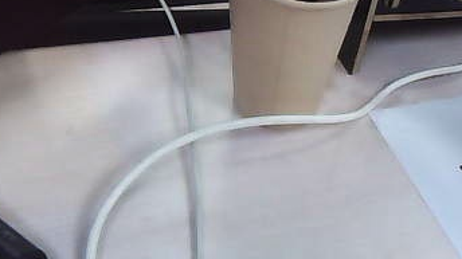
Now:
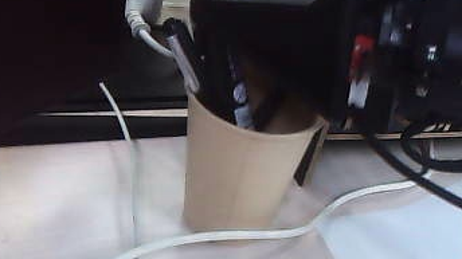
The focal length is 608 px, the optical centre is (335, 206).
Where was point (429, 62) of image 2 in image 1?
moved
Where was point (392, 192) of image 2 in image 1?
[448, 76]
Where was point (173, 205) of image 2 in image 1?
[224, 96]
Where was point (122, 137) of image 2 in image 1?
[172, 32]
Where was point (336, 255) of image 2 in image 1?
[388, 140]
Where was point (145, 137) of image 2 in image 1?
[194, 32]
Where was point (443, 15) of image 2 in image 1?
moved
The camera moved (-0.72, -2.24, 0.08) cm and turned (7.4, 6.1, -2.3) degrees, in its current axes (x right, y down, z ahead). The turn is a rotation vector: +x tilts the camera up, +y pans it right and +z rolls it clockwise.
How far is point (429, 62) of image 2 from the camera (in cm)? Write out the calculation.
Match in image 1: it moved, so can't triangulate
Estimated depth ~ 25.1 cm
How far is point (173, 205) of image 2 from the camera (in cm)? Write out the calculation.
Match in image 1: (224, 96)
Lens distortion: small
With the camera's turn undone = (224, 96) rotated by (-7.4, -6.1, 2.3) degrees = (161, 168)
Parallax in y = 168 - 205 = -37 px
Pixels from centre = 168 - 206 = -38 px
Depth = (focal length * move down - pixels from centre * move ahead) / parallax = (608 * (-2.24) - (-38) * 0.08) / (-37) = (-1361.92 - (-3.04)) / (-37) = -1358.88 / (-37) = 36.7 cm
